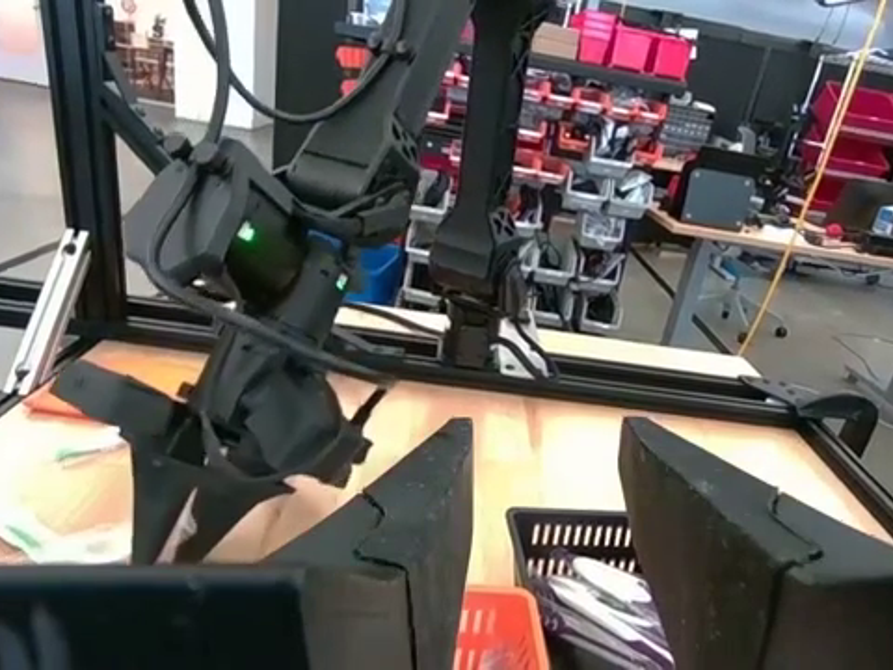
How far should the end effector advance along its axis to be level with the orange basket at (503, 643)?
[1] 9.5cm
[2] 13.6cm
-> [2] 13.6cm
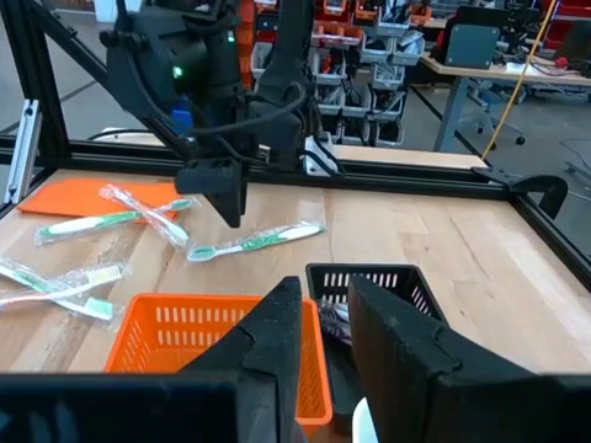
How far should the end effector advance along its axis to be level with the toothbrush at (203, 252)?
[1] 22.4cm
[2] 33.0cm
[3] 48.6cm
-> [2] 33.0cm
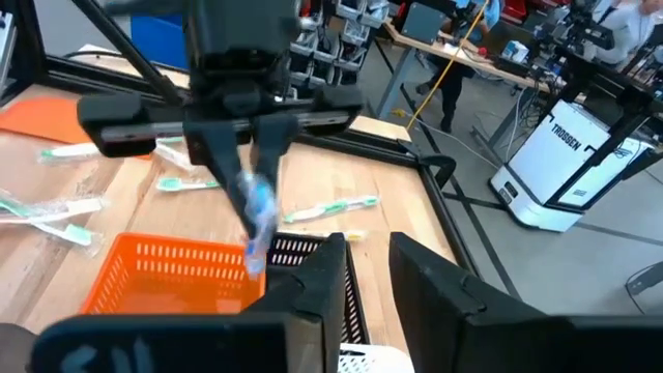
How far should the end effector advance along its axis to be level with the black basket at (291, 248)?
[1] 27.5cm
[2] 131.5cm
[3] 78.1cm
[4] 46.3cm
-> [1] 27.5cm
